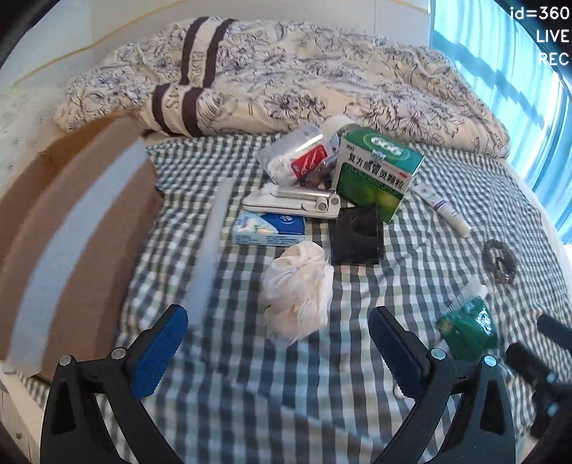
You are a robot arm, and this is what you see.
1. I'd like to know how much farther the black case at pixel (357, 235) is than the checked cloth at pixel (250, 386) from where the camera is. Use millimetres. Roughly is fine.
58 millimetres more distance.
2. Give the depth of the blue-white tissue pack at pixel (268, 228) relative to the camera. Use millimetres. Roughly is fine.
Its depth is about 216 millimetres.
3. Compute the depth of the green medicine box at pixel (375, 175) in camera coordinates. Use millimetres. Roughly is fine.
Around 216 millimetres.
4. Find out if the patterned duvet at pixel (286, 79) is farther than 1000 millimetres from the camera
nope
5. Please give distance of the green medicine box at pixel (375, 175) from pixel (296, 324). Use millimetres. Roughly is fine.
Just about 176 millimetres.
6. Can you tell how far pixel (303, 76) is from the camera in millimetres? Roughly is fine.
I'd say 423 millimetres.
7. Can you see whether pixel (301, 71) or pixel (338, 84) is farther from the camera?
Farther: pixel (301, 71)
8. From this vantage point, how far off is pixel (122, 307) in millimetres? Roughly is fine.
Pixel (122, 307) sits about 179 millimetres away.
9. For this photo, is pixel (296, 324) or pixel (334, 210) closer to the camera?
Pixel (296, 324), by the look of it.
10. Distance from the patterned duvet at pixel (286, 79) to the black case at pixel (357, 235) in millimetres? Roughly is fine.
About 448 millimetres apart.
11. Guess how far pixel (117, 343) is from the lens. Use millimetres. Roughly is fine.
That's 157 millimetres.
